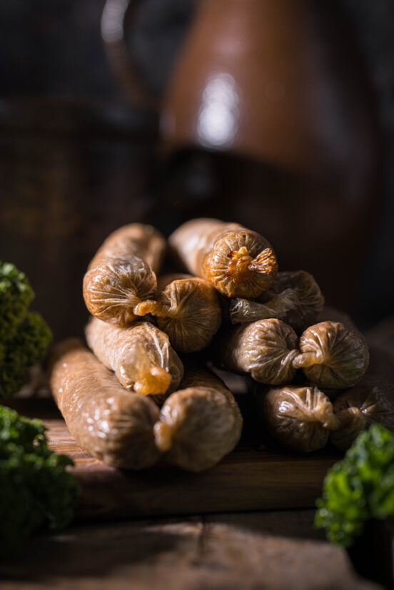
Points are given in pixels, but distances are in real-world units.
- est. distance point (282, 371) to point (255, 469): 4 centimeters
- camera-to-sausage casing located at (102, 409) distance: 35 centimeters
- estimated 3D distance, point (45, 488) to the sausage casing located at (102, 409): 4 centimeters
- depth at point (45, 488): 34 centimeters
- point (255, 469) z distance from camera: 37 centimeters
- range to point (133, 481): 36 centimeters
